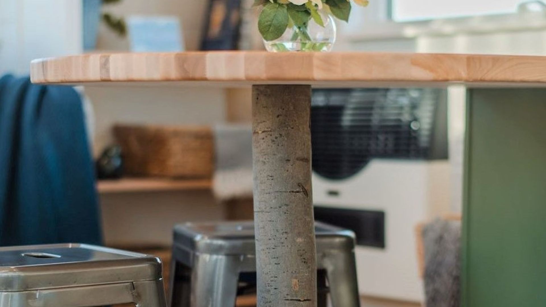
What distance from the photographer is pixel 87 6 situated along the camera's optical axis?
322 centimetres

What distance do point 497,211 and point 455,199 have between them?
3.02ft

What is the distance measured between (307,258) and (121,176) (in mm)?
2001

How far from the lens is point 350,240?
1.71 m

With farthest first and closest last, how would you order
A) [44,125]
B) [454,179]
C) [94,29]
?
1. [94,29]
2. [454,179]
3. [44,125]

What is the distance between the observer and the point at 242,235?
1713 millimetres

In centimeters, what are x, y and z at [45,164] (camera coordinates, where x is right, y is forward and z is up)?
(-57, 228, -3)

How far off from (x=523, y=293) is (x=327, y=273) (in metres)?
0.42

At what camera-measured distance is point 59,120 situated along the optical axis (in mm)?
2332

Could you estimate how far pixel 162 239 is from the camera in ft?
11.9

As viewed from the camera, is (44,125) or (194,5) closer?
(44,125)

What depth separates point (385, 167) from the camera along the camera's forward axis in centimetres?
283

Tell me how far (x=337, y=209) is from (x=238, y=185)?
0.45 m

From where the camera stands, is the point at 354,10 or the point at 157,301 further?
the point at 354,10

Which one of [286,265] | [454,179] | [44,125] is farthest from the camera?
[454,179]

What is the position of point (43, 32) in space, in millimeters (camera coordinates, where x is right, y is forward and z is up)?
(-653, 2594, 344)

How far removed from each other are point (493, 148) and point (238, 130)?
155 cm

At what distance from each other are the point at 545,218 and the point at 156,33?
6.27 feet

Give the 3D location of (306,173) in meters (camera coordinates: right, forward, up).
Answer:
(0.05, 1.42, -0.03)

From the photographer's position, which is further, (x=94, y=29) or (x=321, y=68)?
(x=94, y=29)

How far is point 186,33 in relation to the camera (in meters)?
3.70

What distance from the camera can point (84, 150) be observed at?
239 cm

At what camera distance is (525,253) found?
180 centimetres
